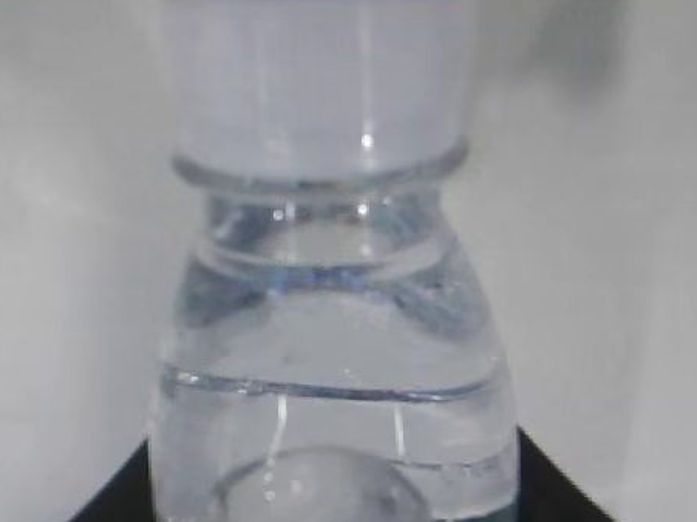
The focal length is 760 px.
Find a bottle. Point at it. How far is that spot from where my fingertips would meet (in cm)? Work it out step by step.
Where the fingertips would meet: pixel (333, 437), depth: about 12.1 cm
Bottle: pixel (328, 249), depth: about 18.9 cm
Forward = object depth - fingertip depth = 18.9 - 12.1 = 6.8 cm
Right of the fingertips: about -0.2 cm
Down from the fingertips: about -3.3 cm
Distance = sqrt(forward^2 + right^2 + down^2) = sqrt(6.8^2 + (-0.2)^2 + (-3.3)^2) = 7.6 cm
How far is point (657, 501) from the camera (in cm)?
20.4
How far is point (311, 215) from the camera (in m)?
0.187
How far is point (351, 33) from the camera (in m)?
0.173
